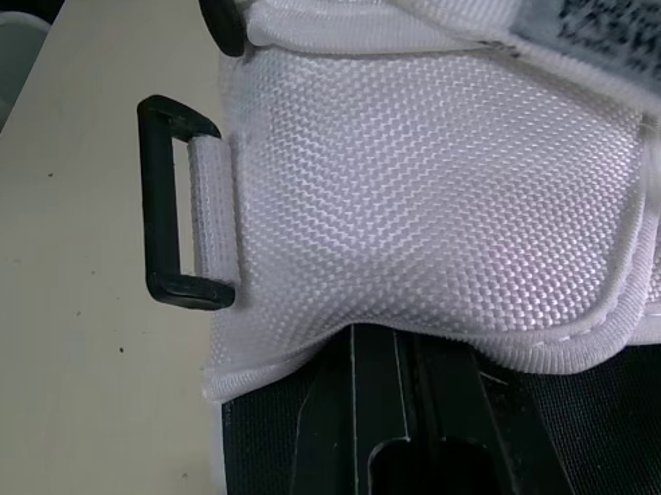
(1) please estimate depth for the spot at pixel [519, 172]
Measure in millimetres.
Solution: approximately 80 millimetres
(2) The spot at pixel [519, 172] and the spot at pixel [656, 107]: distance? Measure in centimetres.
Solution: approximately 2.4 centimetres
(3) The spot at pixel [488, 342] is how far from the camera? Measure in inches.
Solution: approximately 2.9 inches
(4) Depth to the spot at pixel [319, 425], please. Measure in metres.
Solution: approximately 0.066 metres
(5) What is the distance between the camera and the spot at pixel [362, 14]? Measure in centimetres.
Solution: approximately 8.9 centimetres
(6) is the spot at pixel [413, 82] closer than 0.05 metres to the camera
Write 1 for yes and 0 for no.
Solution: 0
